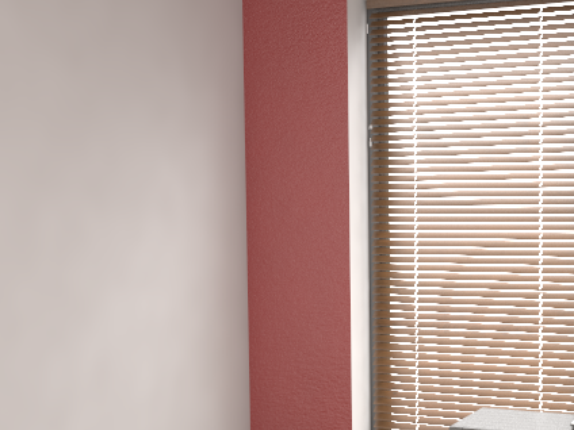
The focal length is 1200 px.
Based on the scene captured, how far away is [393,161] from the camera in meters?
5.22

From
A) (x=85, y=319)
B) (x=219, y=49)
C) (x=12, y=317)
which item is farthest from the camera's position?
(x=219, y=49)

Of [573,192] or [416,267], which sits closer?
[573,192]

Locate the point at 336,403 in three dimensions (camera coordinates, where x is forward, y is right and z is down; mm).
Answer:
(5177, 214, 819)

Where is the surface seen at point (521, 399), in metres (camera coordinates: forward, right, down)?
(5.05, 0.99, 0.78)

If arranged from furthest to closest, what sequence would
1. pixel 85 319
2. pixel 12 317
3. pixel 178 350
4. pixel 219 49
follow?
1. pixel 219 49
2. pixel 178 350
3. pixel 85 319
4. pixel 12 317

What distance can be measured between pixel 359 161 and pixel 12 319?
1.87 m

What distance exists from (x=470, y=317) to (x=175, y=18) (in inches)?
68.7

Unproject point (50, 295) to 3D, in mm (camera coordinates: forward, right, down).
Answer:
(4087, -810, 276)

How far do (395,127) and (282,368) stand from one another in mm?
1165

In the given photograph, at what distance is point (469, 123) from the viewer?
5074 millimetres

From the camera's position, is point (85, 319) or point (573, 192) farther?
point (573, 192)

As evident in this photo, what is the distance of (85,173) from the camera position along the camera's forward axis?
4.27 meters

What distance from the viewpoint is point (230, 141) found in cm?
522

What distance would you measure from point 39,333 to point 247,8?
6.35ft

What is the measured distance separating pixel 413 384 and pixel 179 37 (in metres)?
1.79

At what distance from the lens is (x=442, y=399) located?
202 inches

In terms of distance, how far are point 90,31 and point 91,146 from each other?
1.34 feet

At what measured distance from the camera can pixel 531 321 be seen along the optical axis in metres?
4.96

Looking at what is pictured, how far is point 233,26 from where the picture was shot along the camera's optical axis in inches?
206

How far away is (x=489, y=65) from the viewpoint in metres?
5.02

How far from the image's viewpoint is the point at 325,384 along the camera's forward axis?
5.20 meters

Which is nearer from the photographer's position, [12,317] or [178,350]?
[12,317]
